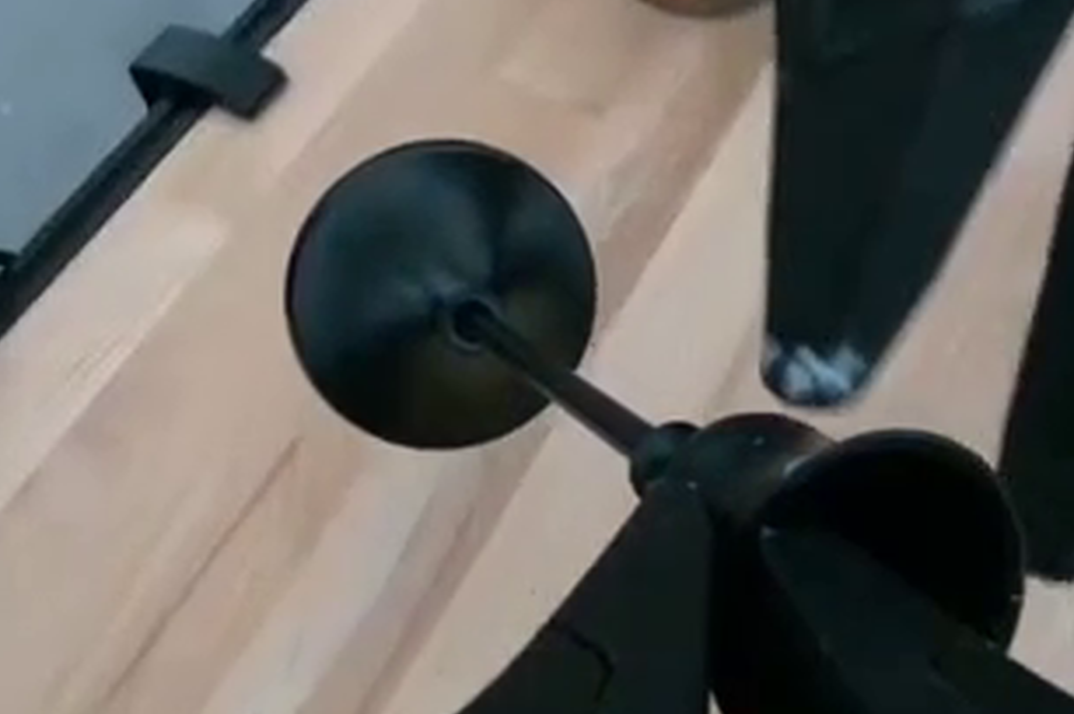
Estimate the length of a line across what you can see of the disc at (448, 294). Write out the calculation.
Physical size ≈ 4.8 cm
Edge pixels: (288, 294), (592, 294)
Size in pixels = 592 - 288 = 304 px
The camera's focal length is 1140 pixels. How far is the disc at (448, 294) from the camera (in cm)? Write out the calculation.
Distance = focal length * physical size / size in pixels = 1140 * 4.8 / 304 = 18.0 cm
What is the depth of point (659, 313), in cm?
39.2
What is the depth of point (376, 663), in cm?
33.0
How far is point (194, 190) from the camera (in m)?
0.421
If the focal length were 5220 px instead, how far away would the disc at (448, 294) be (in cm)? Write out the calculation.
Distance = focal length * physical size / size in pixels = 5220 * 4.8 / 304 = 82.4 cm
